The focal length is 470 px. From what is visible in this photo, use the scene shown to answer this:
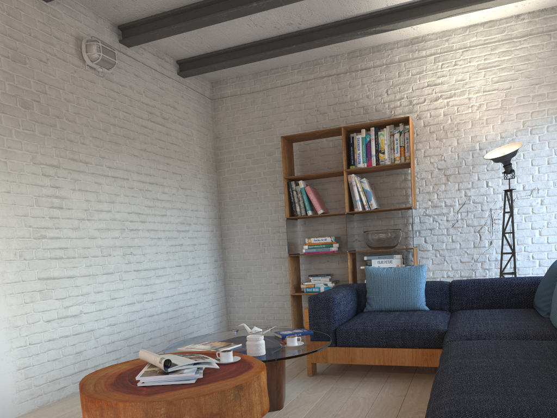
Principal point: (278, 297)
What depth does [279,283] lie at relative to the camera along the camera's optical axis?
18.5ft

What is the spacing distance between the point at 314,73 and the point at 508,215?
8.34 ft

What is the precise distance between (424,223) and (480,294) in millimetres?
1308

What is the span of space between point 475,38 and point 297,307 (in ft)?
10.5

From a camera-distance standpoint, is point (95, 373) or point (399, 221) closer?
point (95, 373)

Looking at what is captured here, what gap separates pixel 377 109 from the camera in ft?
16.4

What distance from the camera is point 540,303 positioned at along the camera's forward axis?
3.34 meters

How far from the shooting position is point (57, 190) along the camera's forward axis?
353cm

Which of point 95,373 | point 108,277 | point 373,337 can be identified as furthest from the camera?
point 108,277

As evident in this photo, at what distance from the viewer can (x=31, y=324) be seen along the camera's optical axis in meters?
3.29

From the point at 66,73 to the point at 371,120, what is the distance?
9.76 feet

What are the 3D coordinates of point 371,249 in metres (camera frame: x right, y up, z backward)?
(0.97, 0.50, -4.93)

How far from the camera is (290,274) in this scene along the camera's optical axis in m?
5.16

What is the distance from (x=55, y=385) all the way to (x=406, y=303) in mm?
2805

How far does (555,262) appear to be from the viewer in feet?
11.7

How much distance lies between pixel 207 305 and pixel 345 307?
7.18 feet

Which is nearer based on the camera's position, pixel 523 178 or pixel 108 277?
pixel 108 277

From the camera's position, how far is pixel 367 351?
3.51m

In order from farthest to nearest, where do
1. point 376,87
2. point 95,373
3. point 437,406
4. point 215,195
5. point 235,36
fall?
point 215,195, point 376,87, point 235,36, point 95,373, point 437,406

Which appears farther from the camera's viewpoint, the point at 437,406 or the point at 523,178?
the point at 523,178

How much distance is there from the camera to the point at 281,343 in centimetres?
292

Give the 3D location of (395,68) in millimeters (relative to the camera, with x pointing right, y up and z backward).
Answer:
(1202, 2359, -4884)

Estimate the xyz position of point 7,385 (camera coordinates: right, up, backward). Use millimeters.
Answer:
(-1779, -578, -3112)
